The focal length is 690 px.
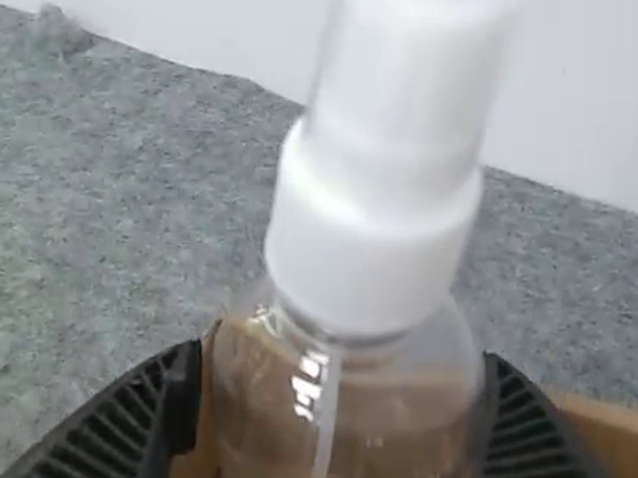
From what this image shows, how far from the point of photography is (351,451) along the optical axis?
0.11m

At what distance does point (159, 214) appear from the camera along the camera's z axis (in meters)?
0.25

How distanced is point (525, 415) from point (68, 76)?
0.898ft

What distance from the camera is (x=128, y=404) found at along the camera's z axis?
10.8cm

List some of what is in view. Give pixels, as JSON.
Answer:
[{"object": "clear bottle", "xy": [366, 360]}]

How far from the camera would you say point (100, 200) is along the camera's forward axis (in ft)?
0.84

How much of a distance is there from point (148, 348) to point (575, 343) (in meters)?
0.13

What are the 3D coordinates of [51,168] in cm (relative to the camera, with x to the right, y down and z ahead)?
(-10.6, -2.8, 26.8)

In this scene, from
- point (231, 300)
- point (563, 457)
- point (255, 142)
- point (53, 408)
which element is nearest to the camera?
point (563, 457)

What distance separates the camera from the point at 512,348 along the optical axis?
0.714ft

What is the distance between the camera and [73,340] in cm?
21.1

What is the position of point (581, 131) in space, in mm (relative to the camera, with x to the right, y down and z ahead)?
(95, -39, 258)

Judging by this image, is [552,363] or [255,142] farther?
[255,142]

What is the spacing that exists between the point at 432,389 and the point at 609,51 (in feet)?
0.56

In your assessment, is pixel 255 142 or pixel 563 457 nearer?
pixel 563 457

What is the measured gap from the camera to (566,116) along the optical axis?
0.841 ft

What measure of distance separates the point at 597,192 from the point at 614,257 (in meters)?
0.03

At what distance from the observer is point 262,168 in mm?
273
